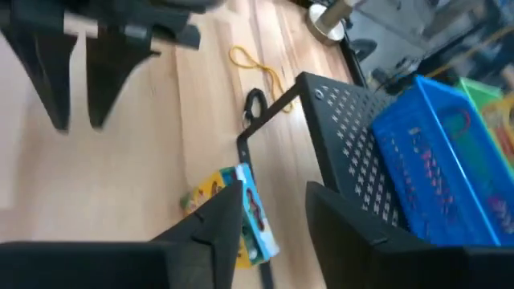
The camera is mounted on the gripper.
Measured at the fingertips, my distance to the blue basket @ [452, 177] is 15 cm.
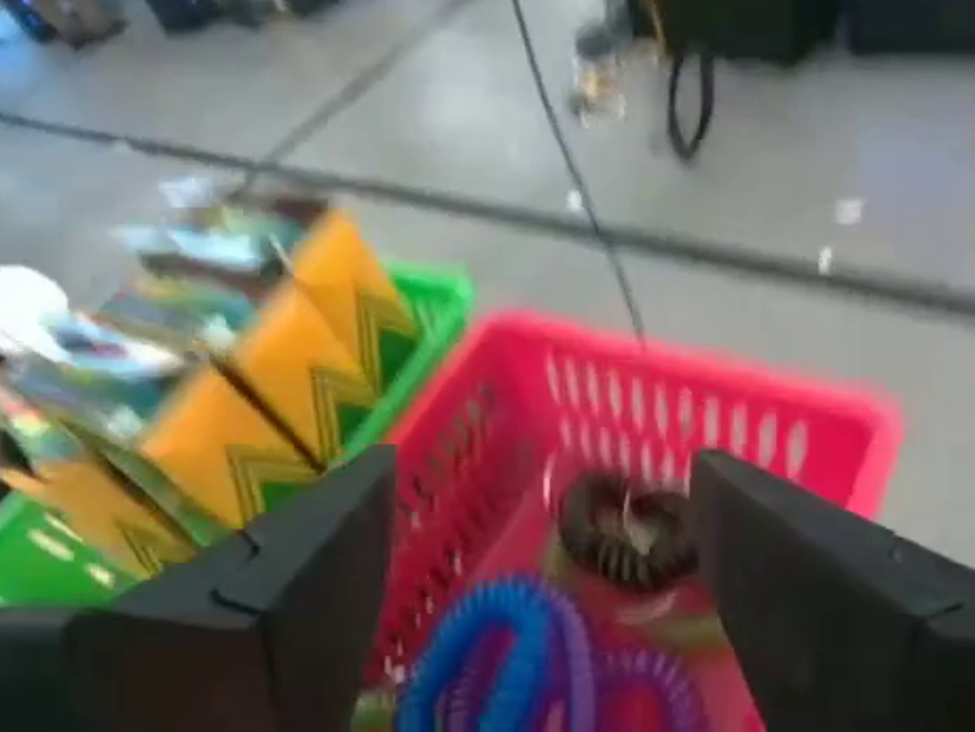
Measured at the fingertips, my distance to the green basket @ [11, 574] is 20 cm.
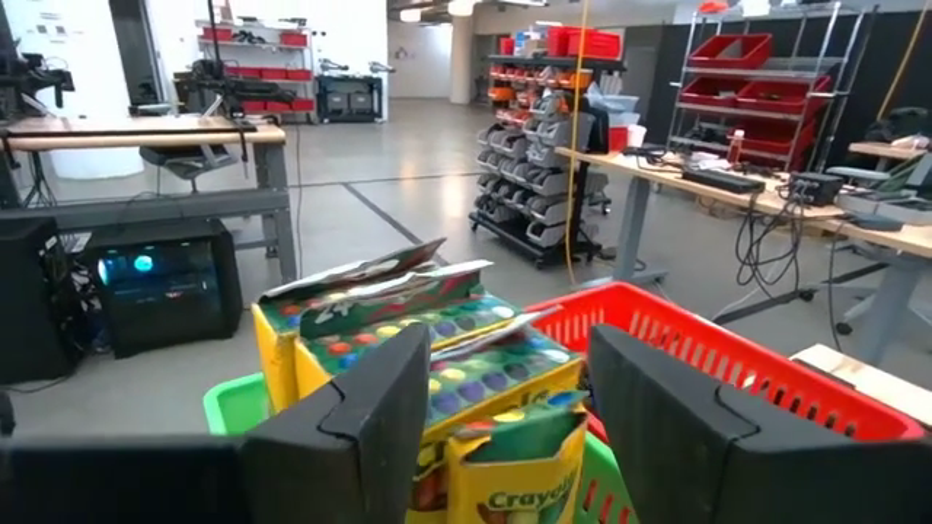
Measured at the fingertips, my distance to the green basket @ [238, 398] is 13 cm.
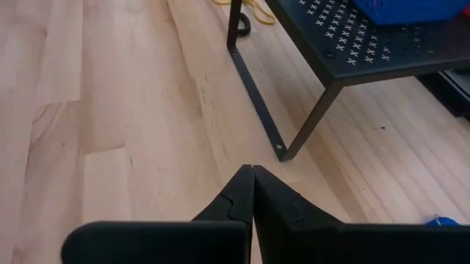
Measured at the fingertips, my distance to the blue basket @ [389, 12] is 18 cm.
